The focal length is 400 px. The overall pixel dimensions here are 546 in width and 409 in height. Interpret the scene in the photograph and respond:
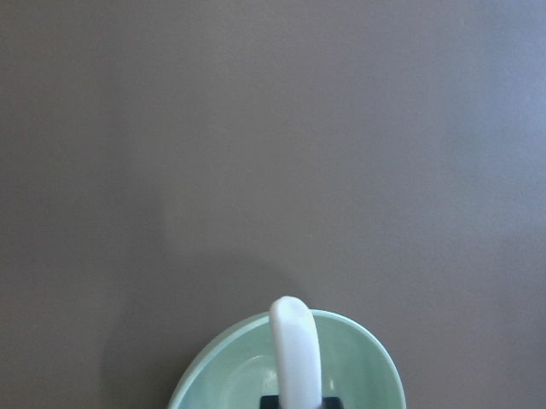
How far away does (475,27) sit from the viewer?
328mm

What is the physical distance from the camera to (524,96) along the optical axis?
1.129 ft

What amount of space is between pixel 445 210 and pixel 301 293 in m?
0.14

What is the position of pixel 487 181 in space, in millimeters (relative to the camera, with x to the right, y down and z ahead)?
(175, -21, 323)

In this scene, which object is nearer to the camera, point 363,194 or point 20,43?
point 20,43

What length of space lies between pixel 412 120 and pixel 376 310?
14.4 cm

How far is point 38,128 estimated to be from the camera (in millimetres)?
215

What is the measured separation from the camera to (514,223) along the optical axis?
0.33m

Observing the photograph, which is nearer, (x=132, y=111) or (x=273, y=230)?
(x=132, y=111)

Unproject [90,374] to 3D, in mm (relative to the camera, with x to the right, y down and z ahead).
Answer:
(-100, 92, 218)

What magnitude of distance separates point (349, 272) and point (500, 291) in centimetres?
14.2

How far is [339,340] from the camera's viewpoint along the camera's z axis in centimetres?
24.7

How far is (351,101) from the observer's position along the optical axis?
0.28 metres

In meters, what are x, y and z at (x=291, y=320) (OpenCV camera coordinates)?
(0.006, 0.037, 0.129)

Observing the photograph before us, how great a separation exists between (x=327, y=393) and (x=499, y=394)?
0.531 feet

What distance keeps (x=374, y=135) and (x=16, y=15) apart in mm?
232

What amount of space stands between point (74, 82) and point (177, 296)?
0.14 m

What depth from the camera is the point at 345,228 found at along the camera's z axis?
0.905ft

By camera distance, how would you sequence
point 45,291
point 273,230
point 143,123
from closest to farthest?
point 45,291, point 143,123, point 273,230

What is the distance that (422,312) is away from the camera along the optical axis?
0.963 ft

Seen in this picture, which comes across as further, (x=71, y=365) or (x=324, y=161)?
(x=324, y=161)

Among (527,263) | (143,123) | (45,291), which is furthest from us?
(527,263)

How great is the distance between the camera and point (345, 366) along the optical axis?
25.3 cm
